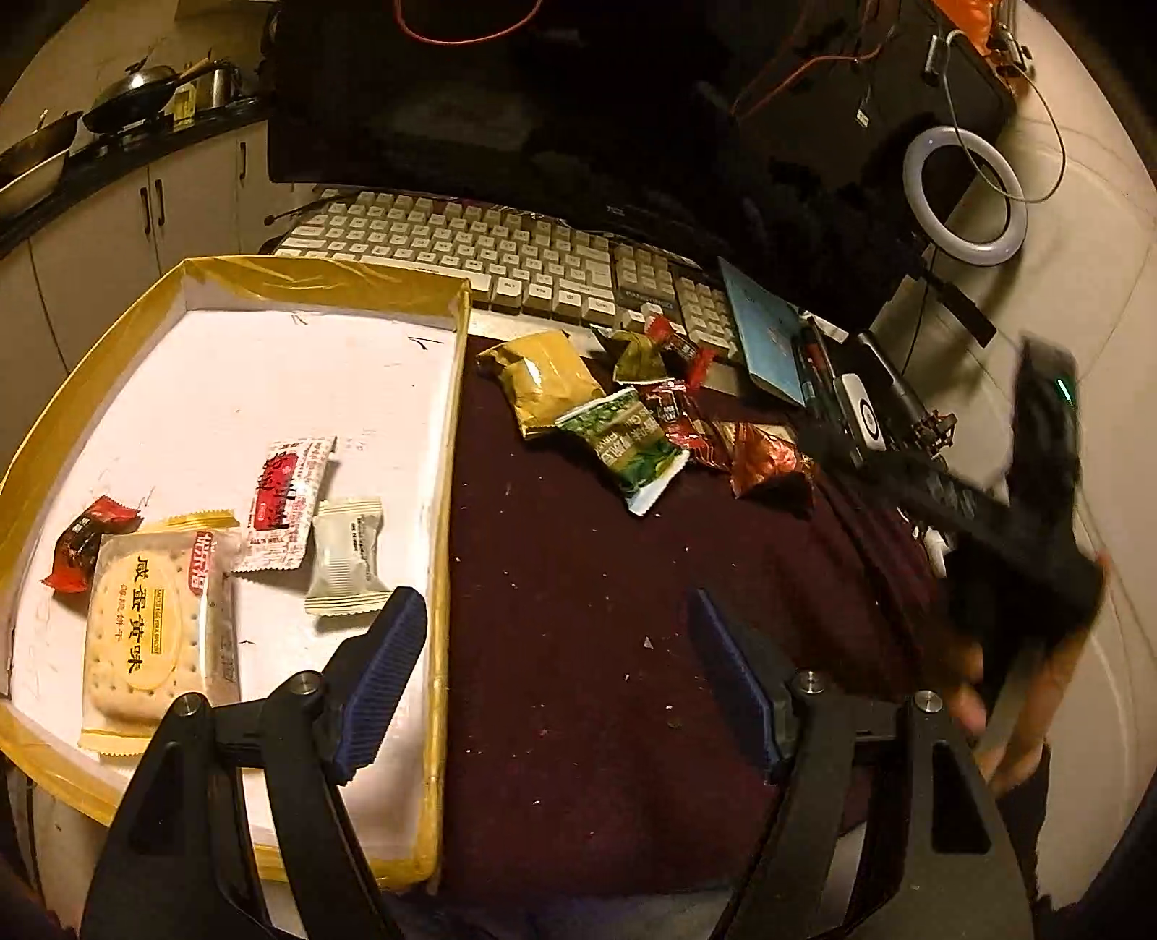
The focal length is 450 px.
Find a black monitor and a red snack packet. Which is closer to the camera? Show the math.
Black monitor: pixel (596, 116), depth: about 29.3 cm
Red snack packet: pixel (688, 353), depth: about 32.2 cm
Comparison: 29.3 < 32.2
Closer to the camera: black monitor
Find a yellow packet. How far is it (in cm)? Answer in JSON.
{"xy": [540, 370], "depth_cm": 25.0}
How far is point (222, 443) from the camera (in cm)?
18.0
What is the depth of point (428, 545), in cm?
18.2
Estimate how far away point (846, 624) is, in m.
0.225
